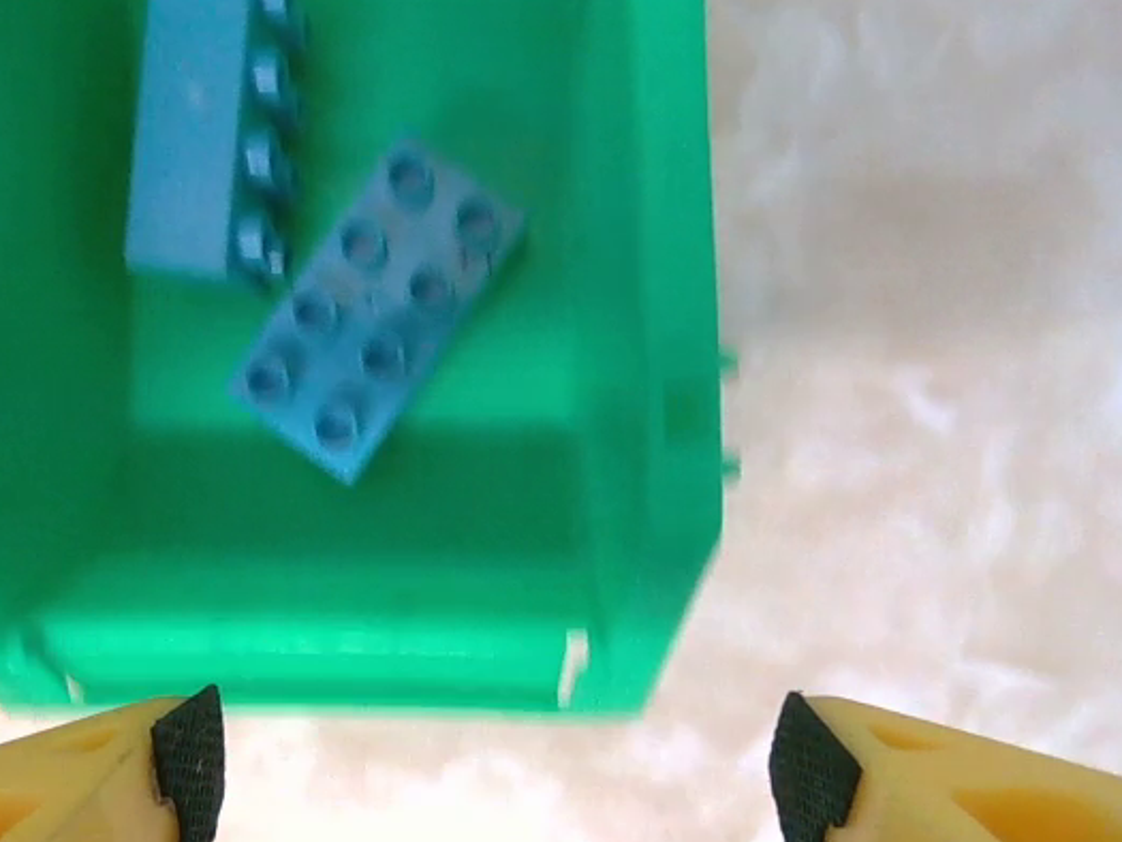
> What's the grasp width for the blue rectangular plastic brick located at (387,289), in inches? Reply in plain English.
The real width of the blue rectangular plastic brick located at (387,289) is roughly 1.2 in.
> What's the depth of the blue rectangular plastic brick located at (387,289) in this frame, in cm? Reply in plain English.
In camera coordinates, the blue rectangular plastic brick located at (387,289) has a depth of 16.6 cm.
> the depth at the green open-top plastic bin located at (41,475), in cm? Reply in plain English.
The range from the camera to the green open-top plastic bin located at (41,475) is 15.1 cm.
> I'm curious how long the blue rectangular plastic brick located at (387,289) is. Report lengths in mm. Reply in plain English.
The longest side of the blue rectangular plastic brick located at (387,289) is approximately 63 mm.
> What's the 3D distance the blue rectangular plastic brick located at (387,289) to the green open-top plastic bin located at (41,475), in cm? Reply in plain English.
Straight-line distance, the blue rectangular plastic brick located at (387,289) to the green open-top plastic bin located at (41,475): 7.2 cm.
